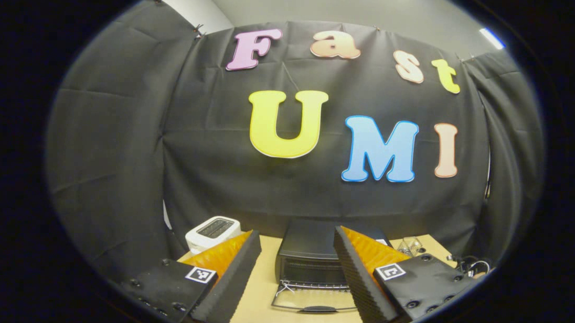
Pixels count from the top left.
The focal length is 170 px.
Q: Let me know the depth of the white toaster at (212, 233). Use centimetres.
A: Estimated at 50.5cm.
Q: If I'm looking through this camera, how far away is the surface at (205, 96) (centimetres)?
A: Somewhere near 73.2cm.
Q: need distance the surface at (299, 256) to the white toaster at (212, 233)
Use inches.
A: About 12.8in.
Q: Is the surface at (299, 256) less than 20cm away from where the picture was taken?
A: nope
